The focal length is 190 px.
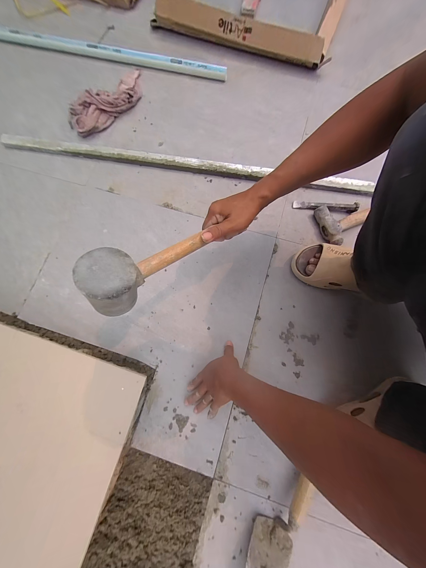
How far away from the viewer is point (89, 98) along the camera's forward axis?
56.1cm

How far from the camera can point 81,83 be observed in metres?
0.697

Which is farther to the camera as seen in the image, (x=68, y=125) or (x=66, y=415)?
(x=68, y=125)

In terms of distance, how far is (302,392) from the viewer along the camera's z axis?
1.505 feet

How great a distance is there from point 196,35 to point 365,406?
1196 mm

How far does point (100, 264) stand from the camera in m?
0.224

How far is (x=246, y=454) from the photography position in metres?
0.436

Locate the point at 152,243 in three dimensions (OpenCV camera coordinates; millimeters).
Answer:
(-170, -113, 546)

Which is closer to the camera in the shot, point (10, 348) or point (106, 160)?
point (10, 348)

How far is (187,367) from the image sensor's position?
0.480 m

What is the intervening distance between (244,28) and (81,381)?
1.094 meters

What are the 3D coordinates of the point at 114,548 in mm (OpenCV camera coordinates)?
(-199, 536, 394)

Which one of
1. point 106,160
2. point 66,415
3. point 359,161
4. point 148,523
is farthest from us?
point 106,160

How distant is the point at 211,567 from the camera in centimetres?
39.9

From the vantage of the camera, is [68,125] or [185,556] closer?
[185,556]

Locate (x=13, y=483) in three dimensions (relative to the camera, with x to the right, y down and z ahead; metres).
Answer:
(-0.345, 0.346, 0.337)

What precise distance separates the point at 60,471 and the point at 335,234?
775 millimetres

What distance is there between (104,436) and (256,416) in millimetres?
296

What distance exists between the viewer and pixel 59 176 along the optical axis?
0.584m

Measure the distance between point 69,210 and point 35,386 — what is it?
0.456m

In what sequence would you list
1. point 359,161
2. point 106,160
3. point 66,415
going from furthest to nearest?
point 106,160 → point 66,415 → point 359,161

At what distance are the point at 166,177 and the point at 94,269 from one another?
475 millimetres

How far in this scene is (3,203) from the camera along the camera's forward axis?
0.567 metres
